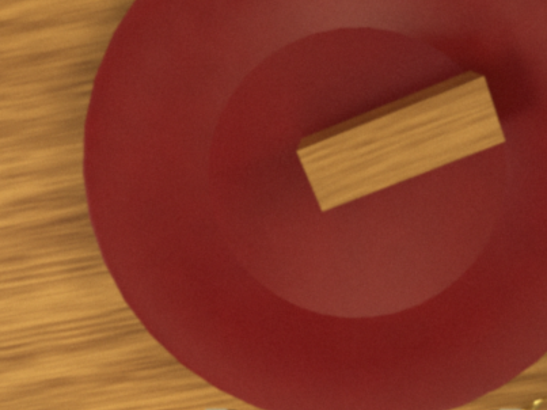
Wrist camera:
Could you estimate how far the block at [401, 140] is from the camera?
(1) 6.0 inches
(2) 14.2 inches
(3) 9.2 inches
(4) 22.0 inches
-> (3) 9.2 inches
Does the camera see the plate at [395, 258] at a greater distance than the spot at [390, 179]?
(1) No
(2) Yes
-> (2) Yes
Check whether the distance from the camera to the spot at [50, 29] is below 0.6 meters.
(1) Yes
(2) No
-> (1) Yes
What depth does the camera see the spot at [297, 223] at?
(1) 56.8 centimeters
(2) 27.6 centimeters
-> (2) 27.6 centimeters
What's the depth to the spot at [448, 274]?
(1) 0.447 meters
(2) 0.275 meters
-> (2) 0.275 meters
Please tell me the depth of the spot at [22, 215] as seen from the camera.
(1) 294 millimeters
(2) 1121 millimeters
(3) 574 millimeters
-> (1) 294 millimeters
